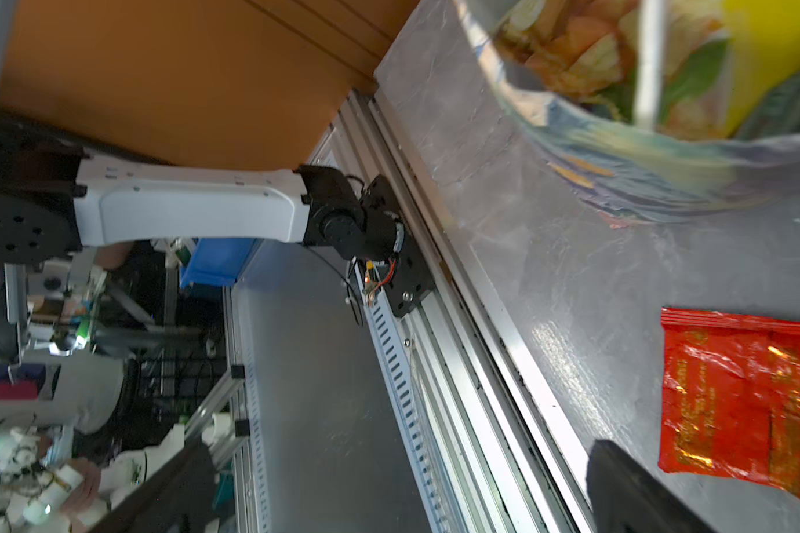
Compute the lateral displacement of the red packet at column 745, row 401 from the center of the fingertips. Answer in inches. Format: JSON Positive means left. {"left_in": -8.3}
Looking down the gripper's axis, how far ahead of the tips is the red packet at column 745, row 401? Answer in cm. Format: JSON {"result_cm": 10.5}
